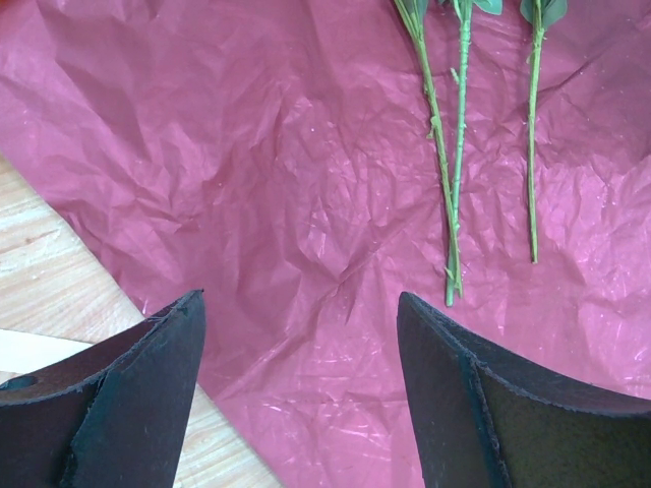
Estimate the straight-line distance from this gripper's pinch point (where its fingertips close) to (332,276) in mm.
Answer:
177

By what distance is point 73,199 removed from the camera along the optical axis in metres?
0.286

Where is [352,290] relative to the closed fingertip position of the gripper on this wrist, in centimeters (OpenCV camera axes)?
(2.8, 1.6, 17.9)

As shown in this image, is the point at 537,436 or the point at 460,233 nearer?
the point at 537,436

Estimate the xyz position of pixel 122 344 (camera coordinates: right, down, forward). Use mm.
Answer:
(-44, 22, 92)

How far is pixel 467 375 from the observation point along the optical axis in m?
0.088

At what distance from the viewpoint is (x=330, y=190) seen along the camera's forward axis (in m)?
0.332

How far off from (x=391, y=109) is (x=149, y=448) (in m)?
0.313

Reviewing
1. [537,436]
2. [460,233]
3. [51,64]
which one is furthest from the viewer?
[460,233]

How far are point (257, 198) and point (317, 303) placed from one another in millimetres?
88

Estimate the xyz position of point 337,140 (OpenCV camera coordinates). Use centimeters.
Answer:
(0.8, -7.9, 33.7)

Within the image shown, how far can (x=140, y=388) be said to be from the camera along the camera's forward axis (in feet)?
0.284

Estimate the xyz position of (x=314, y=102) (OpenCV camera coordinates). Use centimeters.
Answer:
(-0.9, -10.8, 33.5)

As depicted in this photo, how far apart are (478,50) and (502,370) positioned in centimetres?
35.7

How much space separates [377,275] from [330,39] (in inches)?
7.41

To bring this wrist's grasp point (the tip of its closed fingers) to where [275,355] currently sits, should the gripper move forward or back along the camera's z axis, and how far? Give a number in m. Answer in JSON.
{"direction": "forward", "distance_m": 0.158}

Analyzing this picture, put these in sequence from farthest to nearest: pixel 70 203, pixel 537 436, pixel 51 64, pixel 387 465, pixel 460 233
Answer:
pixel 460 233
pixel 387 465
pixel 70 203
pixel 51 64
pixel 537 436

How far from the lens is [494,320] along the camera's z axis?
0.353 metres

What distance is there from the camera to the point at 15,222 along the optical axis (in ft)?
0.921

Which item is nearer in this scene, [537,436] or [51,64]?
[537,436]

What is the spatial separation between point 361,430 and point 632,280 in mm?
265

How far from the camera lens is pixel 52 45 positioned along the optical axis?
0.837 feet

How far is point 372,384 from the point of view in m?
0.323

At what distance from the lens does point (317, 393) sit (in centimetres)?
31.1

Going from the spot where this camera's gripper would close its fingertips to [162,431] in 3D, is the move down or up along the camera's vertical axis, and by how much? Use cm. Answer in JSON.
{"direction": "down", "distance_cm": 2.5}

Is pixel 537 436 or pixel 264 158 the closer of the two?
pixel 537 436

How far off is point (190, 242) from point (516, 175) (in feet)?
0.873
